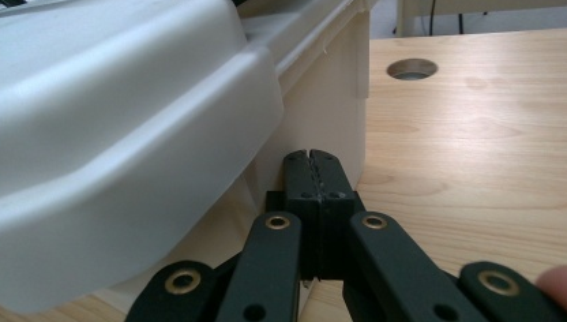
- depth reading for point (417, 17): 1224 mm
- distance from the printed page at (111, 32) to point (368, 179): no printed page visible
- box position in the image: (337, 78)
- far object the wooden table at (473, 133) vs point (517, 239): the wooden table at (473, 133)
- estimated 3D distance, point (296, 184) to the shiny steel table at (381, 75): can't see any shiny steel table
